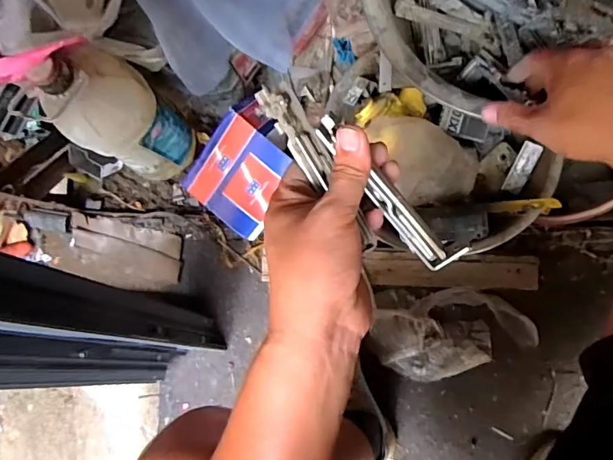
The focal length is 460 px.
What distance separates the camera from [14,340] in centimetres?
50.6

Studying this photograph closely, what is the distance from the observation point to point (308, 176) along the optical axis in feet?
1.135

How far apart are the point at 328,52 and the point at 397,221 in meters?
0.615

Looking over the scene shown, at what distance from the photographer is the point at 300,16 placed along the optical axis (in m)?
0.793

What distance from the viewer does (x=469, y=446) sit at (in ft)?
2.582

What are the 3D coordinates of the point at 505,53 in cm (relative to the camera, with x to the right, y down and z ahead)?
(24.4, -21.5, 54.5)

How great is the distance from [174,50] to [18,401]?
2.500 feet

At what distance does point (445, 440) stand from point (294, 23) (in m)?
0.769

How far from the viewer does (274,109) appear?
343mm

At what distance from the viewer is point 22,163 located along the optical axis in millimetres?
808

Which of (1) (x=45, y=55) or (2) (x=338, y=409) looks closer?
(2) (x=338, y=409)

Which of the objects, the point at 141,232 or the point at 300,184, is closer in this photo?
the point at 300,184

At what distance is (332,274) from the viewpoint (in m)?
0.281

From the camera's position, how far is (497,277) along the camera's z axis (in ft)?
2.546

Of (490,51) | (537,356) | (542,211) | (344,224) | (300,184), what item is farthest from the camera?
(537,356)

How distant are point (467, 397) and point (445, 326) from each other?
130 millimetres

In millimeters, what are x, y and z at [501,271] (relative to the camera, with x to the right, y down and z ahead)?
(339, 72, 775)

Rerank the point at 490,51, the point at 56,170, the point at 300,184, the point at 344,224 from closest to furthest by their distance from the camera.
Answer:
the point at 344,224 → the point at 300,184 → the point at 490,51 → the point at 56,170

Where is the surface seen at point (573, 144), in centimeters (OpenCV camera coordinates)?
(22.3, -7.2, 36.7)

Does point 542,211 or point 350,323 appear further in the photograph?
point 542,211

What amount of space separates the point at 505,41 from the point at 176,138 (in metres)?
0.551

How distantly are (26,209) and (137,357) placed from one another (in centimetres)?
43.4

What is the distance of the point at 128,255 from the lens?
0.935 metres
